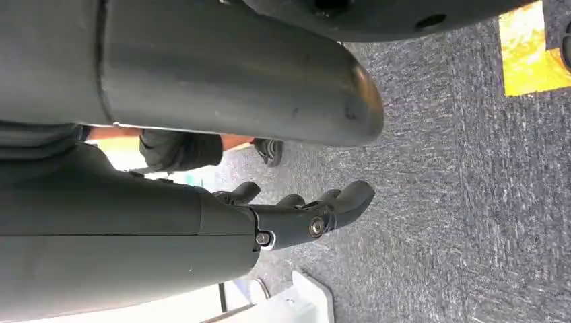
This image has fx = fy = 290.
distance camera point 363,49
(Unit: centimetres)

87.7 centimetres

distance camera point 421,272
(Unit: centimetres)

79.8 centimetres

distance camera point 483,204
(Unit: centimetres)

63.1 centimetres

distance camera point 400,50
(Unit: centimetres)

76.5 centimetres

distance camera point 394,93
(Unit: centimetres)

79.6 centimetres

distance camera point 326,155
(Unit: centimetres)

112.2 centimetres

